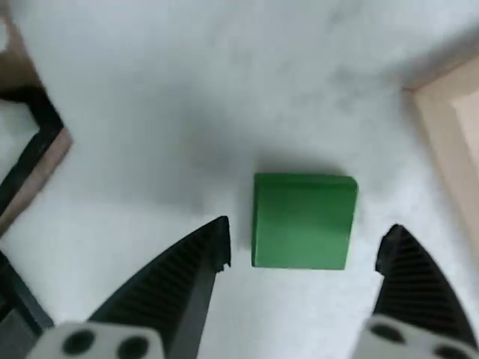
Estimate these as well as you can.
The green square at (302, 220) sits 0.12 m from the camera.
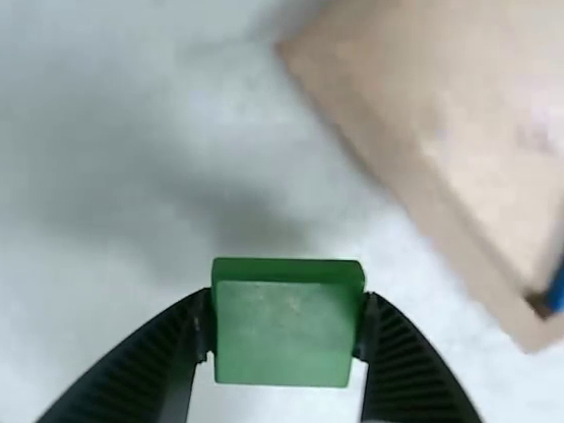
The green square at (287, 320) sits 0.12 m from the camera.
